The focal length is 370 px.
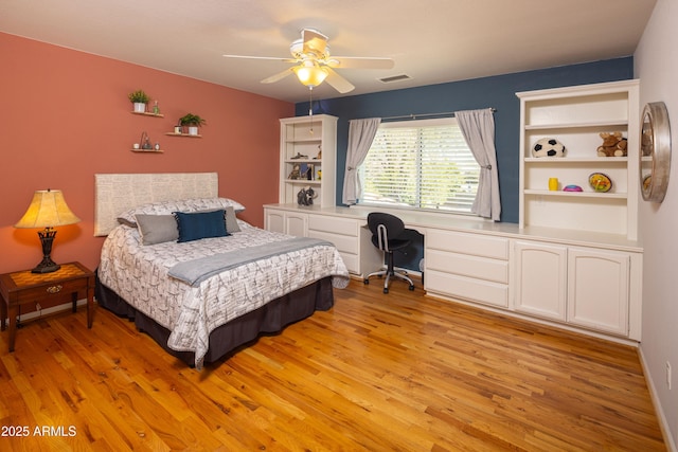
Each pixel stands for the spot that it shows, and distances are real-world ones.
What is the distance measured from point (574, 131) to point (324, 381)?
337 cm

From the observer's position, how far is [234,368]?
267 cm

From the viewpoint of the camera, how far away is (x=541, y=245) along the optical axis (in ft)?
11.0

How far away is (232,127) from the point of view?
16.7 ft

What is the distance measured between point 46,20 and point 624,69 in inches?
196

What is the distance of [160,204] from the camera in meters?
3.97

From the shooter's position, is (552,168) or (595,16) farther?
(552,168)

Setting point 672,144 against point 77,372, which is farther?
point 77,372

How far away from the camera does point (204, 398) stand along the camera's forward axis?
7.58 ft

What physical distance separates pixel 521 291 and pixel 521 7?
2.35 meters

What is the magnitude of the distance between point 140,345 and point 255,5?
2.68m

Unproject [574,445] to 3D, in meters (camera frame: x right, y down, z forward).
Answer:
(1.23, 1.14, 1.95)

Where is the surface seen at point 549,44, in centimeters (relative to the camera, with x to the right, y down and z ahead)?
(182, -157, 324)

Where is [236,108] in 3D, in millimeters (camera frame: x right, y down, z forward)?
(-1392, -1601, 5098)

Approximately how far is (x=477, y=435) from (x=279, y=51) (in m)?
3.37

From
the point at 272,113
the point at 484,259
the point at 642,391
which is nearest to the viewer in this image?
the point at 642,391

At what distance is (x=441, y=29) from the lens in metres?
2.93

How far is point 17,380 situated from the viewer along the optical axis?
244 centimetres

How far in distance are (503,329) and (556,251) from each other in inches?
32.8

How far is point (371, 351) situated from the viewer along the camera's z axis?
2934mm

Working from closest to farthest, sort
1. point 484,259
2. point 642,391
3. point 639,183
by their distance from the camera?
point 642,391 → point 639,183 → point 484,259

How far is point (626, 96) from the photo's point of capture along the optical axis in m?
3.44

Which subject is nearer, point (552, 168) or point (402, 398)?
point (402, 398)
